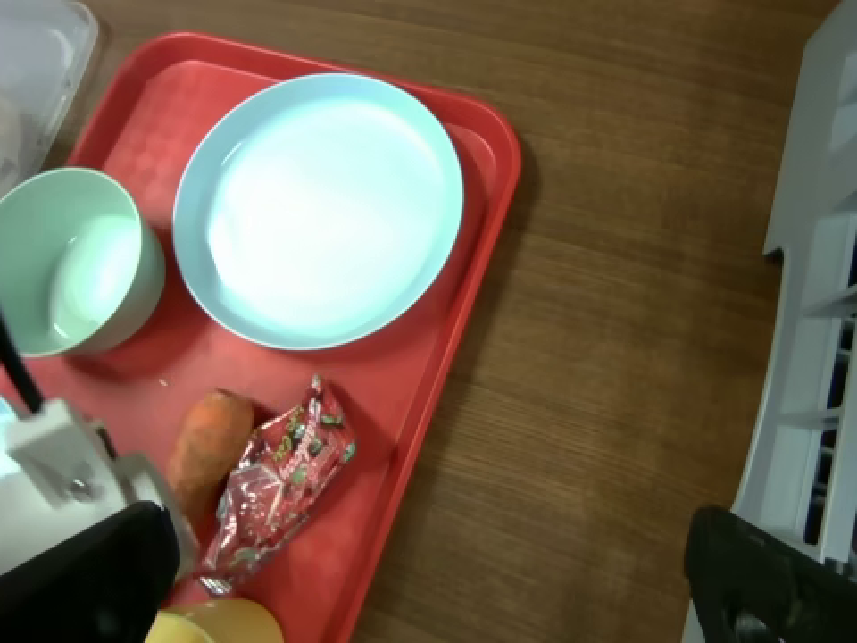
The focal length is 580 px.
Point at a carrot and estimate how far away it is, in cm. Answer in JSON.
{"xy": [215, 431], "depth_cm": 31.1}
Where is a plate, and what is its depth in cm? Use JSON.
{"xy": [318, 204], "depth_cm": 37.6}
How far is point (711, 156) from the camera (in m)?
0.356
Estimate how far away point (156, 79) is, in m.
0.424
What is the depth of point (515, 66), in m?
0.391
